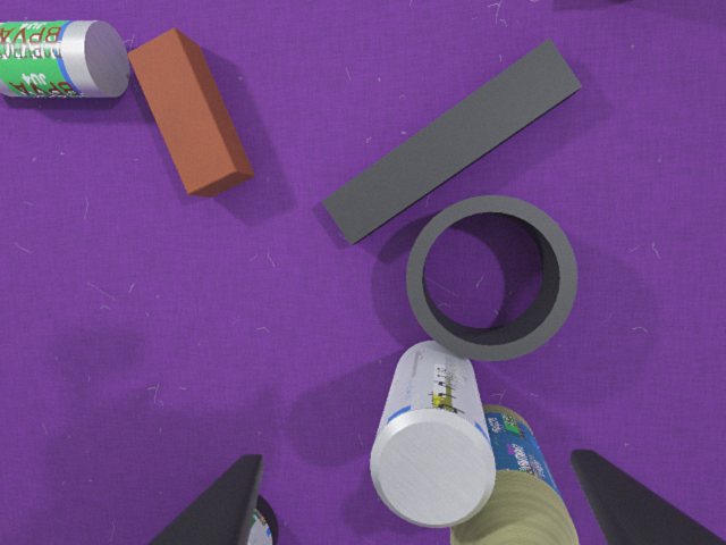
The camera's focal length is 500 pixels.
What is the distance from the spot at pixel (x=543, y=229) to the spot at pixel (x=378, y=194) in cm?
10.1
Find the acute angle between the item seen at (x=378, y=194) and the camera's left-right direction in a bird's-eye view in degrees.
34
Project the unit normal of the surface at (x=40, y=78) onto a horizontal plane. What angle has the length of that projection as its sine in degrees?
46
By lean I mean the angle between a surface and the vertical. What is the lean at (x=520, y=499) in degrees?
28
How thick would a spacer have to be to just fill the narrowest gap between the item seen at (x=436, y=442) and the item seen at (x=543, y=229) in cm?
0.5
